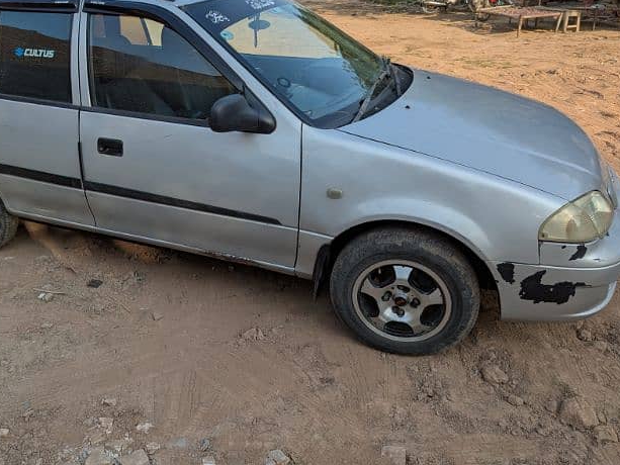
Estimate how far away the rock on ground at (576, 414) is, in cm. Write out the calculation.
Endpoints: (558, 413), (596, 413)
True size ≈ 16.7 cm
Size in the image = 596 - 558 = 38 px
Focal length ≈ 580 px
Depth = focal length × true size / size in the image = 580 × 16.7 / 38 = 254.9 cm
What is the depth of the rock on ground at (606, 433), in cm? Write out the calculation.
Endpoints: (593, 434), (618, 434)
True size ≈ 10.4 cm
Size in the image = 618 - 593 = 25 px
Depth = focal length × true size / size in the image = 580 × 10.4 / 25 = 241.3 cm
